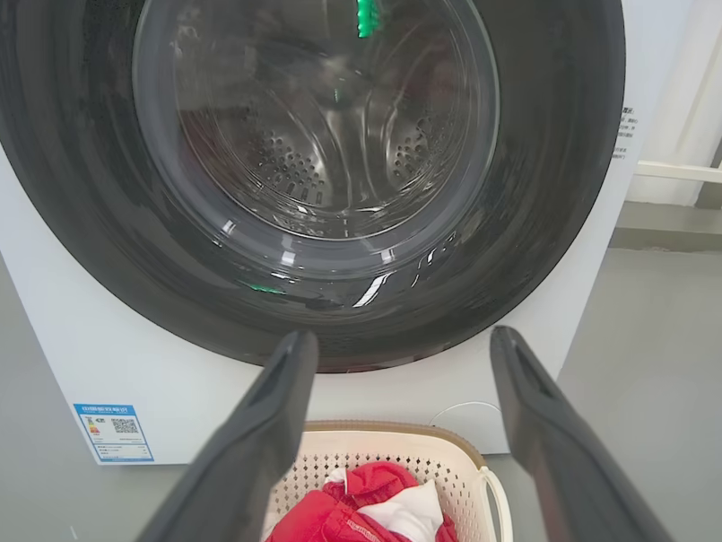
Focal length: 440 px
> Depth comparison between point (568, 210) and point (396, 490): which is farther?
point (396, 490)
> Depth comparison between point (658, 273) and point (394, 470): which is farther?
point (658, 273)
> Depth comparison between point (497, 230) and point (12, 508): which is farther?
point (12, 508)
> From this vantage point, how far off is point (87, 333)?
47 cm
